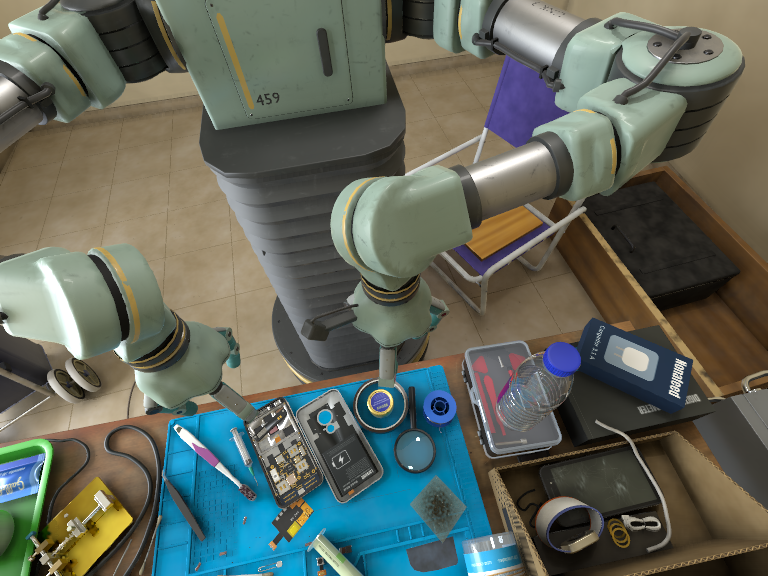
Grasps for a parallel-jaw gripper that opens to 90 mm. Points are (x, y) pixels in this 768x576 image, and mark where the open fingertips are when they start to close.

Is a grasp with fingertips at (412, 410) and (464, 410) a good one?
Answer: Yes

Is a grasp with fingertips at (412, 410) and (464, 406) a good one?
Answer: Yes

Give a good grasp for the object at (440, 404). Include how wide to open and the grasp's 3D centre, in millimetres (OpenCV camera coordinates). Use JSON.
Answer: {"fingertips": [[417, 403], [460, 417]], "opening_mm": 69, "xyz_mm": [85, 190, 596]}

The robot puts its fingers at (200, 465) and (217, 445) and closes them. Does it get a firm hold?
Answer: Yes

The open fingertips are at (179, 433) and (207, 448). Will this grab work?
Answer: No

